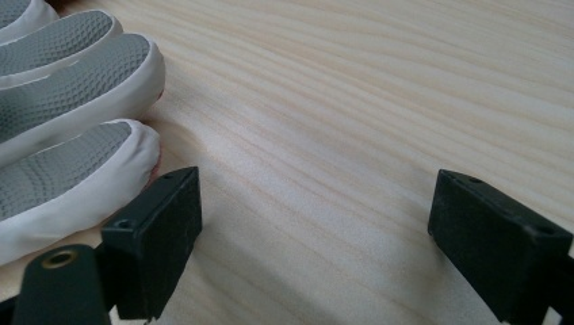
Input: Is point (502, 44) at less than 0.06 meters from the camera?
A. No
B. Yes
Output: A
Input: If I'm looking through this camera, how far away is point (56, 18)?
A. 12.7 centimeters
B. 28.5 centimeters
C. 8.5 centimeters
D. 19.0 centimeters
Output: A
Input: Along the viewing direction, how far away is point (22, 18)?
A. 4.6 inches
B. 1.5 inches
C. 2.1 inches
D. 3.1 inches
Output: A
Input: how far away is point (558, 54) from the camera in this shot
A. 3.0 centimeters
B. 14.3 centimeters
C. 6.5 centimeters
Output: B
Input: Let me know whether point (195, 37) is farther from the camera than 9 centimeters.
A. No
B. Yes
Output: B
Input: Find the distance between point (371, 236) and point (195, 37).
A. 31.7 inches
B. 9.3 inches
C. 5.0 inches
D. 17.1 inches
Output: C
